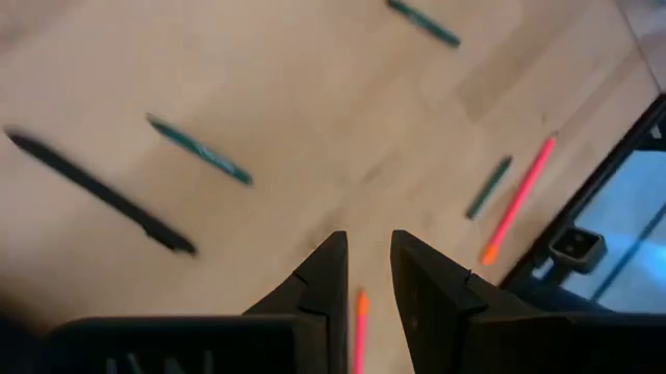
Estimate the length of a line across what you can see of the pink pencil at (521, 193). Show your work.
Physical span ≈ 17.5 cm
Edge pixels: (484, 264), (551, 137)
Span in the image = √((551 - 484)² + (264 - 137)²) = 144 px
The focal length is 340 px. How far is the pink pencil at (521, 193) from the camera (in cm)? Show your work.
Distance = focal length × physical span / span in the image = 340 × 17.5 / 144 = 41.3 cm
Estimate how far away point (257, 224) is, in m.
0.296
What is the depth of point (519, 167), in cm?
40.1
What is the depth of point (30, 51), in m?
0.220
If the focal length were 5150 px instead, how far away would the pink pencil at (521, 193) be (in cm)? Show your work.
Distance = focal length × physical span / span in the image = 5150 × 17.5 / 144 = 625.9 cm
